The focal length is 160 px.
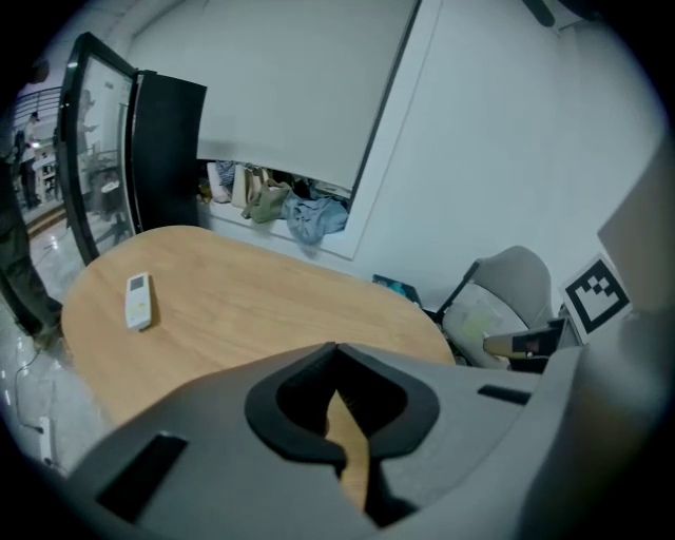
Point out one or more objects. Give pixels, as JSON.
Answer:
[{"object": "remote", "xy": [138, 301]}]

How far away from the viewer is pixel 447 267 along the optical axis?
2.796 feet

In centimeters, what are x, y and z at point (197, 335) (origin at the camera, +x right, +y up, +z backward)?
(-23.3, -11.6, -20.3)

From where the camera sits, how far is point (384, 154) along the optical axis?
621mm

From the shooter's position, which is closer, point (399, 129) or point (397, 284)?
point (399, 129)

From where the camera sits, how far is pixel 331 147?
78.6 cm

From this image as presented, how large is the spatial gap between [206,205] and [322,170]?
775 millimetres

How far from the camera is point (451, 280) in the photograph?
89.0 cm

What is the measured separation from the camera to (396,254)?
86.9cm

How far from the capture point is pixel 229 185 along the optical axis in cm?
77.2

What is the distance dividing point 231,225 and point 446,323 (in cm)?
122.3

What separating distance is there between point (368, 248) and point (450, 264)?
20.17 inches

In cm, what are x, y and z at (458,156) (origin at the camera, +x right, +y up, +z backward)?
(57.4, 52.5, -56.6)

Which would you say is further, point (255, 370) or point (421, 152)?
point (421, 152)

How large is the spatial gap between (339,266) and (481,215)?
2.854 ft

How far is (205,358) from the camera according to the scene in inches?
7.17

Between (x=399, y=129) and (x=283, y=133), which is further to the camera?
(x=283, y=133)

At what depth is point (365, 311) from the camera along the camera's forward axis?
0.37 m
